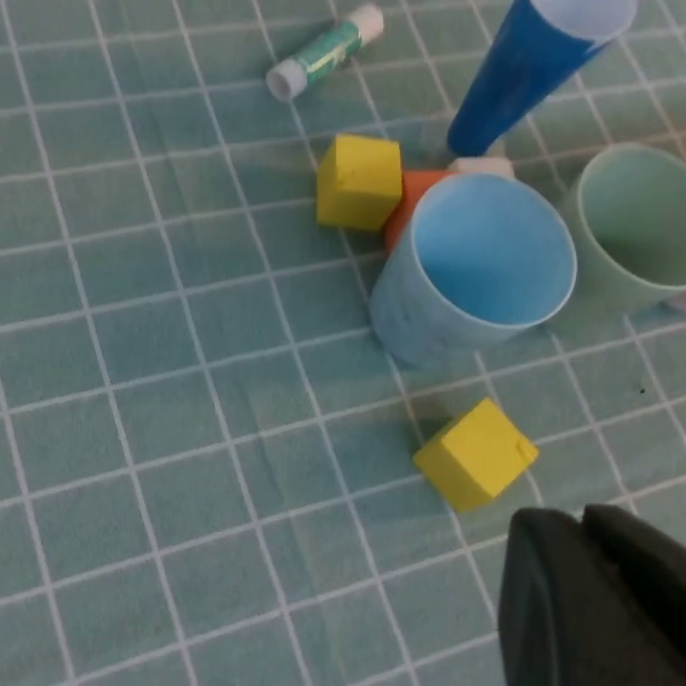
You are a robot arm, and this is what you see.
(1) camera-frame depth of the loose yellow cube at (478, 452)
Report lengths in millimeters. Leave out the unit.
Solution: 395
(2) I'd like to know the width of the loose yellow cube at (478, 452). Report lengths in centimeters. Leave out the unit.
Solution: 4.8
